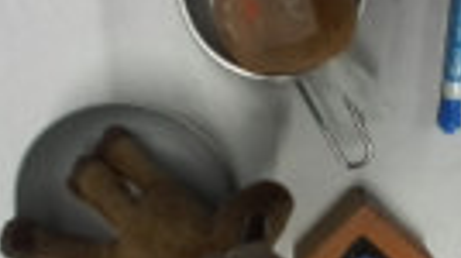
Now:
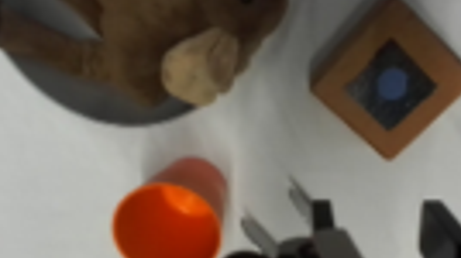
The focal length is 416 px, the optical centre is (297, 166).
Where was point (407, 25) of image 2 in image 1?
[375, 225]
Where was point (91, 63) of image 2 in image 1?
out of view
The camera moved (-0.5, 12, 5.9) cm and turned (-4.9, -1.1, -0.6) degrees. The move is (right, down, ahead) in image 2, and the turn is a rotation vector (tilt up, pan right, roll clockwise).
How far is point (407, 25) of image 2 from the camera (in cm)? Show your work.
In image 1: (375, 225)
Lens distortion: small
Corrected for the turn = (375, 225) rotated by (4.9, 1.1, 0.6) degrees = (382, 190)
Disparity in y = 190 - 25 = 165 px
Pixels from centre = 190 - 166 = 24 px
Depth = (focal length × move down - pixels from centre × move ahead) / disparity = (416 × 12 - 24 × 5.9) / 165 = (4992 - 141.6) / 165 = 4850.4 / 165 = 29.4 cm
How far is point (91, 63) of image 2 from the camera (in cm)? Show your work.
In image 1: out of view, so can't triangulate
Depth ≈ 28.9 cm
